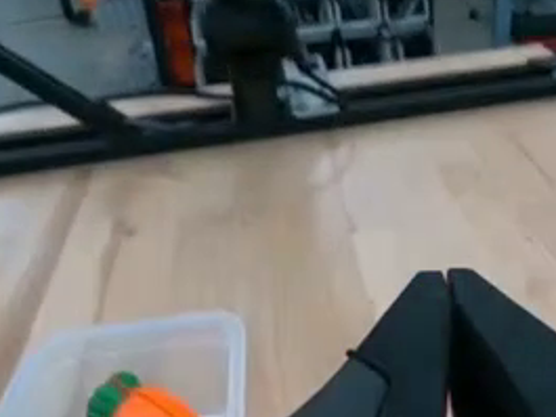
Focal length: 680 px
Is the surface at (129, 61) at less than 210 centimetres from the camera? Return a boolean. false
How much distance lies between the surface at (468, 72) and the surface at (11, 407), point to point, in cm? 61.7
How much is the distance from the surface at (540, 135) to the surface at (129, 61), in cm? 285.2
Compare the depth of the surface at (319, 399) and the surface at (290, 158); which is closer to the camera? surface at (319, 399)
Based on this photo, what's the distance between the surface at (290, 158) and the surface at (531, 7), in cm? 306.1
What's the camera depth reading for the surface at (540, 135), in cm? 66.1
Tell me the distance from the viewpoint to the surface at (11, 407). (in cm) 37.1
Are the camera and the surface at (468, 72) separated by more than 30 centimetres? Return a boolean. true
